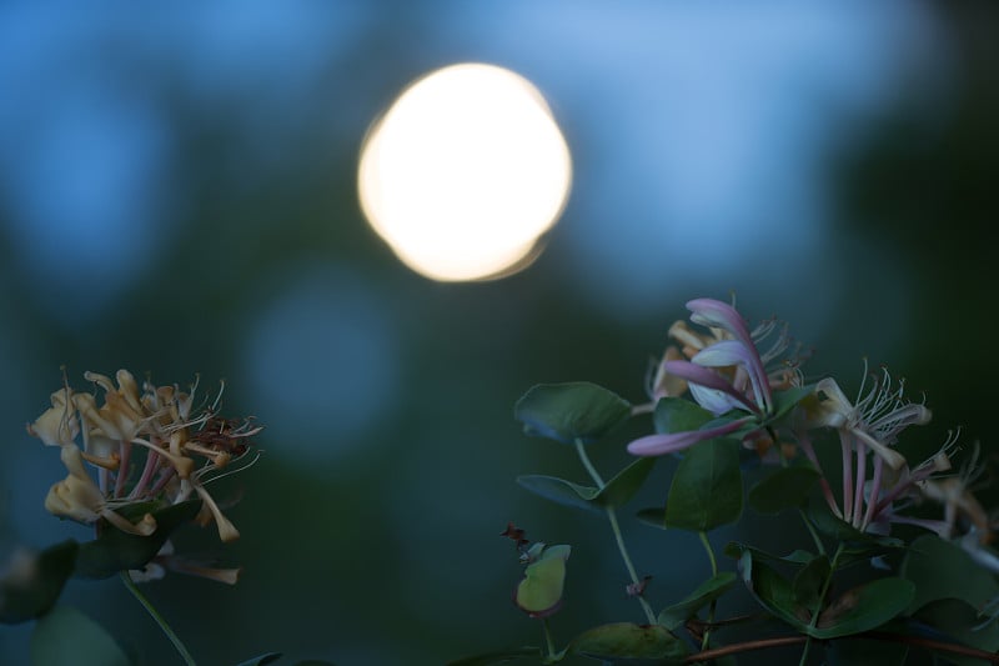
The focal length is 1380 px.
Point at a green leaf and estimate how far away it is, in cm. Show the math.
Pixel: (591, 492)
Endpoints: (517, 482), (644, 480)
Size in pixels = √((644 - 517)² + (482 - 480)²) = 127 px
True size ≈ 3.8 cm
Distance = focal length × true size / size in pixels = 1380 × 3.8 / 127 = 41.3 cm
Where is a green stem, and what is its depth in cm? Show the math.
Pixel: (616, 530)
Endpoints: (578, 440), (653, 622)
Size in pixels = √((653 - 578)² + (622 - 440)²) = 197 px
True size ≈ 6.0 cm
Distance = focal length × true size / size in pixels = 1380 × 6.0 / 197 = 42.0 cm
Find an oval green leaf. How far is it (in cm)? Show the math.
Pixel: (131, 545)
Endpoints: (76, 572), (200, 507)
Size in pixels = √((200 - 76)² + (572 - 507)²) = 140 px
True size ≈ 4.0 cm
Distance = focal length × true size / size in pixels = 1380 × 4.0 / 140 = 39.4 cm
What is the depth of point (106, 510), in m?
0.385
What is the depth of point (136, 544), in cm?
39.1
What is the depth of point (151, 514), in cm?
38.7
